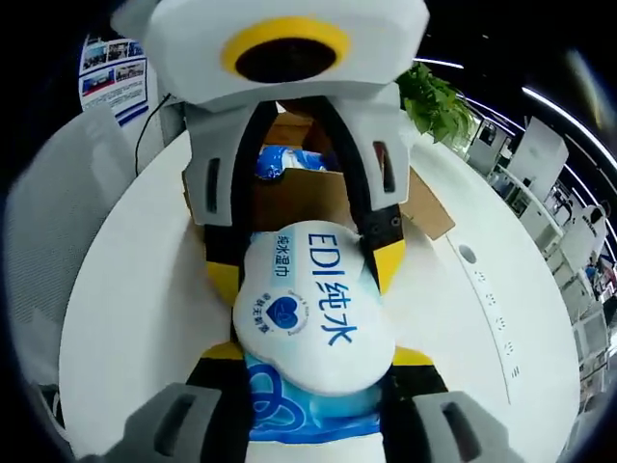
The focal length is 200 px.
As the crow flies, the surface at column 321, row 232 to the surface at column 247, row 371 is 8.8 cm.
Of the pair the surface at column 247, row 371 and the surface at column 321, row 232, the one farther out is the surface at column 321, row 232.
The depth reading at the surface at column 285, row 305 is 8.6 cm.
